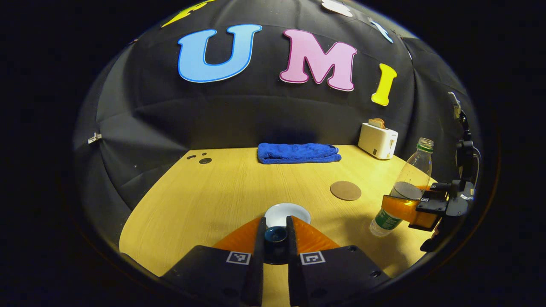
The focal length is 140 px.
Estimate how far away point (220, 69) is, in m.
0.38
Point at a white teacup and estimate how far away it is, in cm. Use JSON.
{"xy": [287, 212], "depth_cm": 24.9}
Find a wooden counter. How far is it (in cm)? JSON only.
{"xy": [213, 200], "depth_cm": 32.3}
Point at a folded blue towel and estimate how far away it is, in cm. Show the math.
Location: (298, 152)
Edges: (257, 153), (338, 153)
Size in the image = 338 - 257 = 81 px
Actual size ≈ 34.8 cm
Depth = focal length · actual size / size in the image = 140 · 34.8 / 81 = 60.1 cm
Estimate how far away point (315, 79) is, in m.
0.47
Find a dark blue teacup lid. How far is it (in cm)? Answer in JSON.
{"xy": [275, 235], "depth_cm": 10.6}
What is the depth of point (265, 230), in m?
0.11
